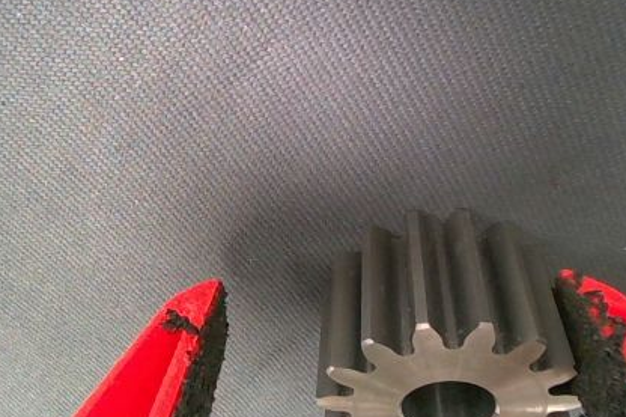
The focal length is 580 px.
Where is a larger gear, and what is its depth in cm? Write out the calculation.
Position in the image: (446, 351)
Endpoints: (322, 342), (566, 342)
Span in the image = 566 - 322 = 244 px
Real span: about 3.5 cm
Distance = focal length * real span / span in the image = 580 * 3.5 / 244 = 8.3 cm
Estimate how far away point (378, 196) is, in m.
0.099
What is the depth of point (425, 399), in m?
0.092
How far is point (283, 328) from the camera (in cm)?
11.6
